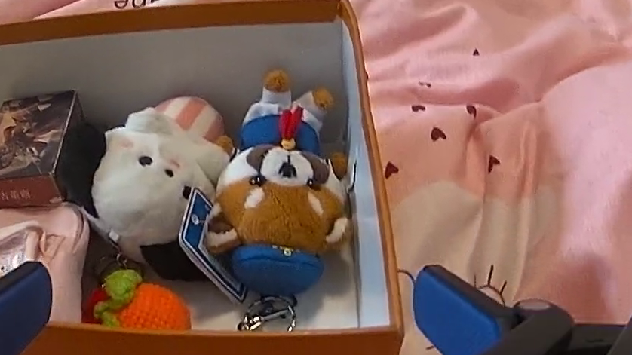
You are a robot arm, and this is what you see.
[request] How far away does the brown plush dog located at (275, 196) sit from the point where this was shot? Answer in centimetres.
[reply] The z-distance from the camera to the brown plush dog located at (275, 196) is 28.1 centimetres.
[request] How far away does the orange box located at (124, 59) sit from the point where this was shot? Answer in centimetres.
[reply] The z-distance from the camera to the orange box located at (124, 59) is 35.8 centimetres.
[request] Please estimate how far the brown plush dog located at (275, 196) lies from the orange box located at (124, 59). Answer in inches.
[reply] A string stretched from the brown plush dog located at (275, 196) to the orange box located at (124, 59) would measure 5.6 inches.
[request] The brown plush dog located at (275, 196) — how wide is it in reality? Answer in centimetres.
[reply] The estimated width of the brown plush dog located at (275, 196) is 6.9 centimetres.
